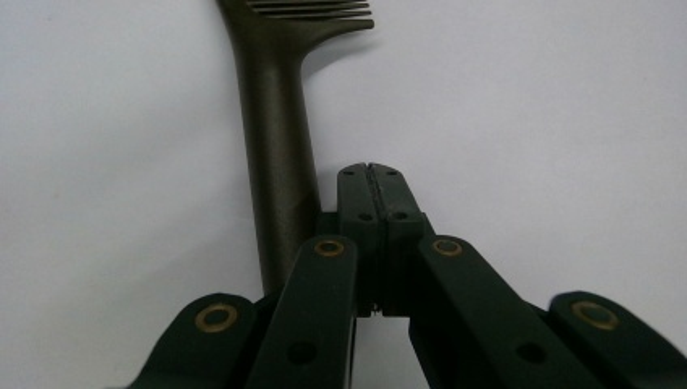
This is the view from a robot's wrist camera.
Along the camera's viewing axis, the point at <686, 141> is 0.133 meters out.
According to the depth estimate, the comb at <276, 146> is 0.099 meters from the camera.
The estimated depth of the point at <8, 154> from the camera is 0.103 meters.
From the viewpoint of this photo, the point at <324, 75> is 0.119 meters away.
